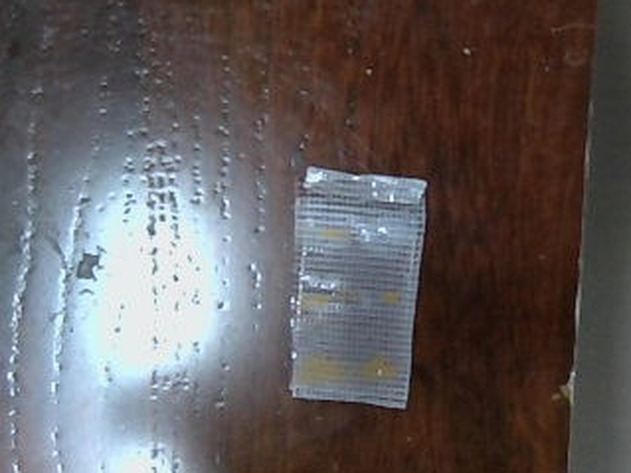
Question: What's the depth to point <513, 264>? (Unit: cm)
Answer: 22.9 cm

Question: is point <351, 202> nearer to camera compared to point <600, 222>
Yes or no?
Answer: Yes

Question: What's the depth to point <20, 248>? (Unit: cm)
Answer: 24.5 cm

Question: Camera-to-point <568, 169> range? (Unit: cm)
Answer: 22.4 cm

